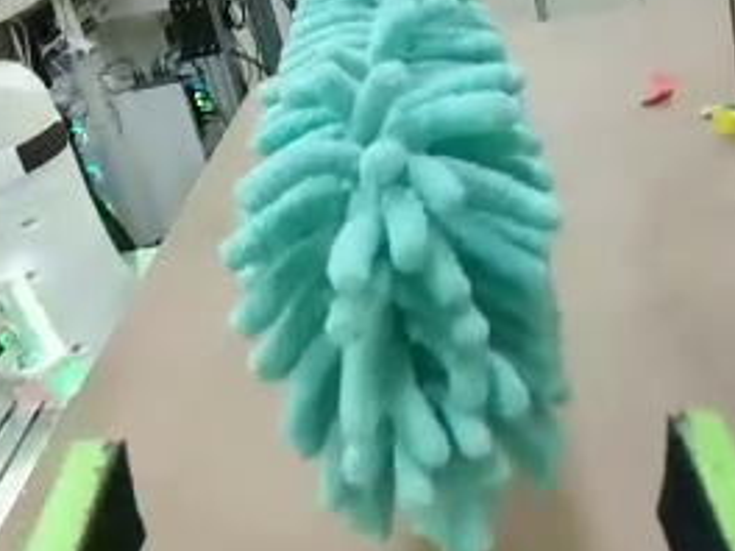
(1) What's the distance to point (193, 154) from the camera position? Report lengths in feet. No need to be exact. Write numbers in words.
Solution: eight feet
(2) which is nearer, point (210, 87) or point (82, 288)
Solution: point (82, 288)
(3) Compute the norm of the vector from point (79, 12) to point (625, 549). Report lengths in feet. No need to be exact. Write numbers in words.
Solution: eight feet
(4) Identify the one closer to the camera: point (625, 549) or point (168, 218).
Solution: point (625, 549)
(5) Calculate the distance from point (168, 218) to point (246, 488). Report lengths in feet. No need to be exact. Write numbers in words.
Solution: seven feet
